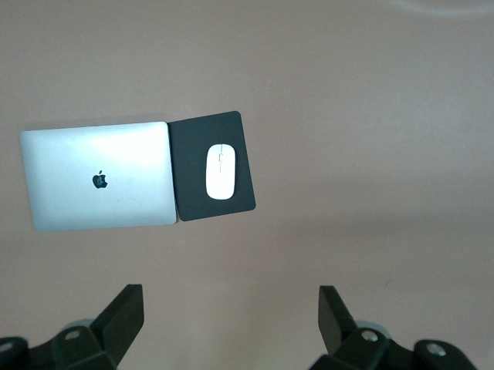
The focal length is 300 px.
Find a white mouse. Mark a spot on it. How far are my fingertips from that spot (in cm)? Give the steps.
Where the fingertips would meet: at (230, 301), depth ≈ 16.4 cm
White mouse: at (220, 162), depth ≈ 60.2 cm
Ahead = object depth - fingertip depth = 60.2 - 16.4 = 43.8 cm
Right of the fingertips ≈ -4.8 cm
Down from the fingertips ≈ -11.5 cm
Total distance = √(ahead² + right² + down²) = √(43.8² + (-4.8)² + (-11.5)²) = 45.5 cm
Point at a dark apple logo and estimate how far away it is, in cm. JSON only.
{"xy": [98, 179], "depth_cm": 61.2}
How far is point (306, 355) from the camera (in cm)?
67.3
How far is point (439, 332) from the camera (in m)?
0.670
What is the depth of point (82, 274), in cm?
64.5
